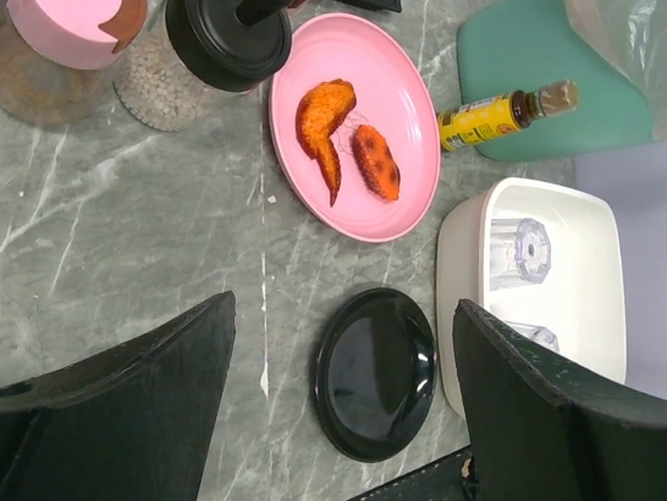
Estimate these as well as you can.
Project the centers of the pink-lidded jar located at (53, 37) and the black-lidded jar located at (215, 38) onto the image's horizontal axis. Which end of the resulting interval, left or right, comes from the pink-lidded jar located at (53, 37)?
left
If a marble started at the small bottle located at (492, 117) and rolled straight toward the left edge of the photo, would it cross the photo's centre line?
yes
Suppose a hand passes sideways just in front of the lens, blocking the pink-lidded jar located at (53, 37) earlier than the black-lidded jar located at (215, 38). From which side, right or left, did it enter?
left
